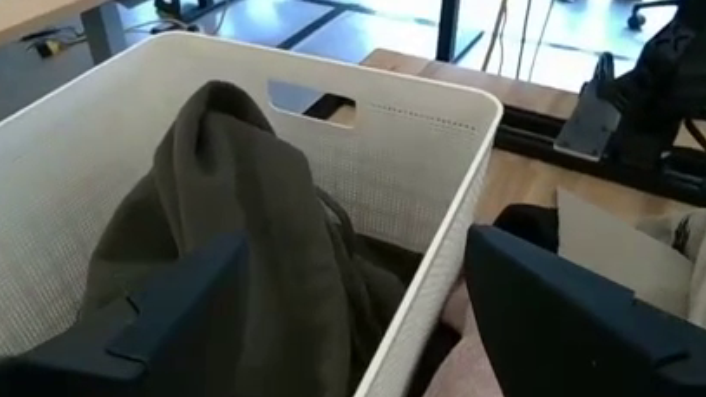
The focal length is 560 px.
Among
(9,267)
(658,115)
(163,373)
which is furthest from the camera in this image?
(658,115)

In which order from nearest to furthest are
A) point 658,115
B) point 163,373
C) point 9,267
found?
point 163,373, point 9,267, point 658,115

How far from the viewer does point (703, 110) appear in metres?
0.585

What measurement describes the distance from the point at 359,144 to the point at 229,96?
0.133 meters

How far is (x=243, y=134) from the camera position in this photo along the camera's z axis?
1.076 feet

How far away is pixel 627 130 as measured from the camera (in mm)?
672

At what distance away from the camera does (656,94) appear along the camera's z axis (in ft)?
1.996

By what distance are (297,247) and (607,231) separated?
255 millimetres

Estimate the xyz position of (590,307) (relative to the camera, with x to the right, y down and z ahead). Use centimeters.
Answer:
(2.9, 1.3, 7.4)

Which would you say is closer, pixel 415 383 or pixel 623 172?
pixel 415 383

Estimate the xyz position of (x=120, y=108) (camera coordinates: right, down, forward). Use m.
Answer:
(-0.189, -0.073, 0.434)

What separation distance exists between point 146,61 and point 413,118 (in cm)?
22.4

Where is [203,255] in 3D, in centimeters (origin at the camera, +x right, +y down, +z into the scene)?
(-2.4, 0.9, 9.0)

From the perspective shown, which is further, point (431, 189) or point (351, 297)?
point (431, 189)

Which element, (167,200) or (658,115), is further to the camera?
(658,115)

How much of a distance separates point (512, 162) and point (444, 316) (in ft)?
1.269

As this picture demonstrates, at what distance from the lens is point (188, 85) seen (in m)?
0.469

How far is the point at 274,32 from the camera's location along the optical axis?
257.8 cm

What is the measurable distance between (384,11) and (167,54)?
2.500m

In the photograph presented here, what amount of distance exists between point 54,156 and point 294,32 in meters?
2.314

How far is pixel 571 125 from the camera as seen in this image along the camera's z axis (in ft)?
2.508

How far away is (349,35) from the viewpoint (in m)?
2.559

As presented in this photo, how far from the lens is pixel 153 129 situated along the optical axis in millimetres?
474
